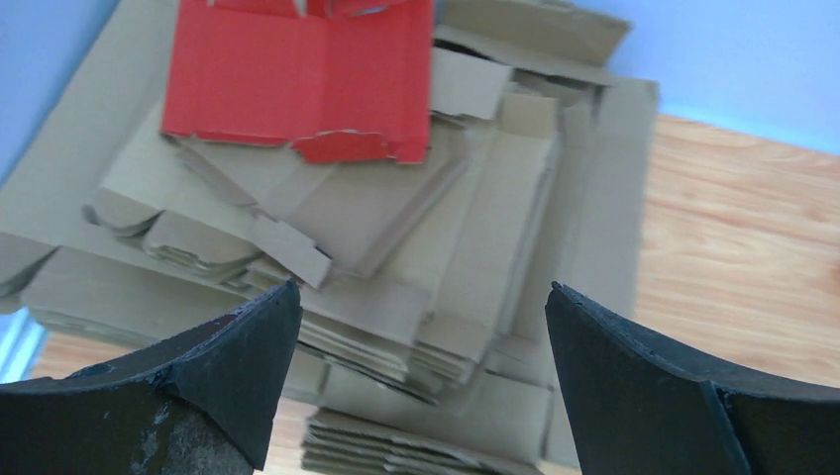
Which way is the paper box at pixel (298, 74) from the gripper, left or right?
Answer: left
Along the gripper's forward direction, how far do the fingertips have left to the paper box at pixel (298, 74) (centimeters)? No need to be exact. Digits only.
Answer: 27
